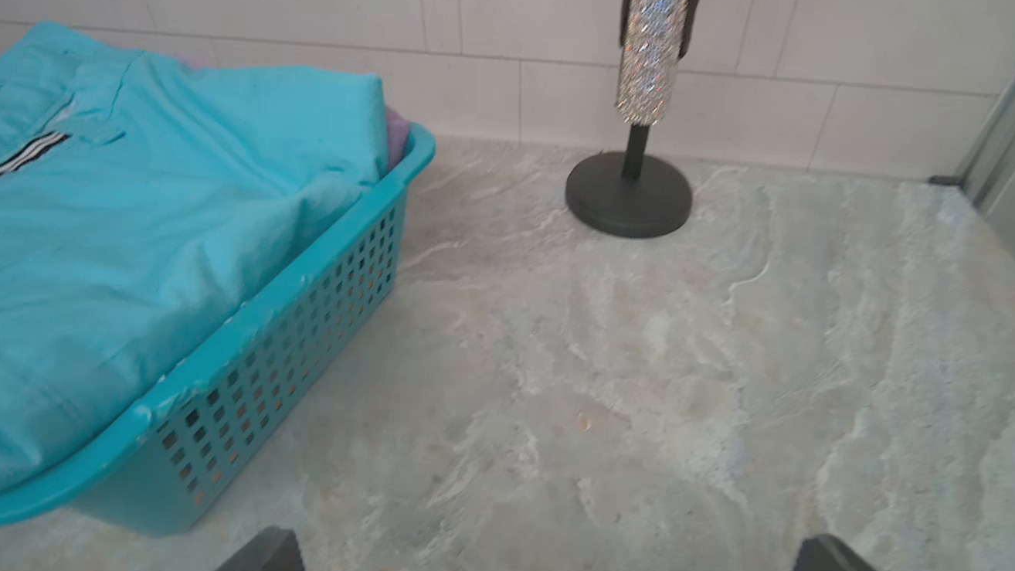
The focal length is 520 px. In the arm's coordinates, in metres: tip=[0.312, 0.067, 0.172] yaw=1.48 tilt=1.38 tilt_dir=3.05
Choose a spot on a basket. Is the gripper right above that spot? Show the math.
Basket: pixel (307, 344)
Spot straight below the gripper: below the image
Error right in the image ~ -0.136 m
Error up in the image ~ 0.146 m
Image right, in the arm's axes = (cos(yaw), sin(yaw)) = (cos(1.48), sin(1.48)) = (0.091, 0.996)
Image up, in the arm's axes = (-sin(yaw), cos(yaw)) = (-0.996, 0.091)
Move = error right * image right + error up * image up = -0.136 * (0.091, 0.996) + 0.146 * (-0.996, 0.091) = (-0.158, -0.122) m
New position = tip + move = (0.312, 0.067) + (-0.158, -0.122) = (0.154, -0.055) m
Distance to move = sqrt((-0.158)**2 + (-0.122)**2) = 0.200 m
Lined up (within 0.02 m)? 0.200 >= 0.02, so no
